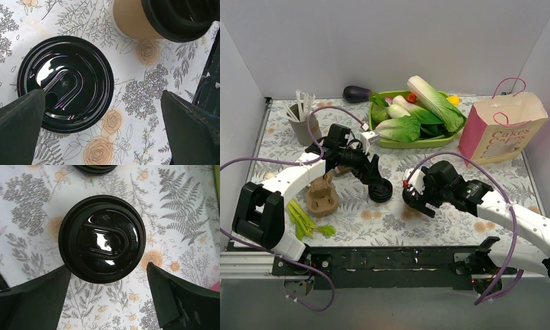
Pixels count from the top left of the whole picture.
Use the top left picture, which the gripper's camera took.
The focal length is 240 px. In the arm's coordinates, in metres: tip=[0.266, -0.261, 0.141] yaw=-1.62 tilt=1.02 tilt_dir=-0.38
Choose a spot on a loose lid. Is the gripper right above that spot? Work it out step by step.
Loose lid: at (65, 83)
Where the gripper would land: (61, 91)
Gap right in the image ≈ 0.004 m
Gap up in the image ≈ 0.007 m
Image right, in the arm's axes = (cos(yaw), sin(yaw)) = (cos(-1.62), sin(-1.62)) = (-0.049, -0.999)
Image up, in the arm's axes = (-sin(yaw), cos(yaw)) = (0.999, -0.049)
Move = gap right × image right + gap up × image up = 0.004 × (-0.049, -0.999) + 0.007 × (0.999, -0.049) = (0.007, -0.004) m
New position = tip + move = (0.266, -0.261) + (0.007, -0.004) = (0.273, -0.265) m
Length of the move = √(0.007² + (-0.004)²) = 0.008 m
Lined up (within 0.02 m)? 0.008 < 0.02, so yes
